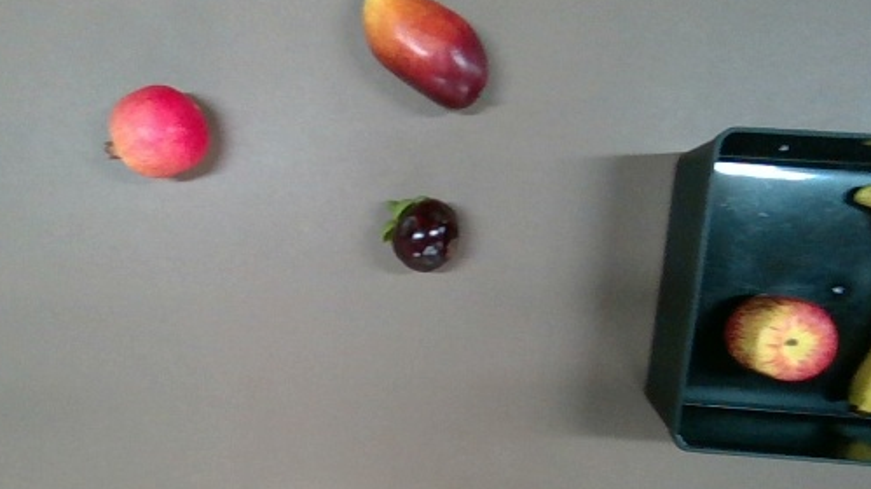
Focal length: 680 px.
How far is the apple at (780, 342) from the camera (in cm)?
53.9
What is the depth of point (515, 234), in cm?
59.8
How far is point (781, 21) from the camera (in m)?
0.549
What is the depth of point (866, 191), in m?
0.556
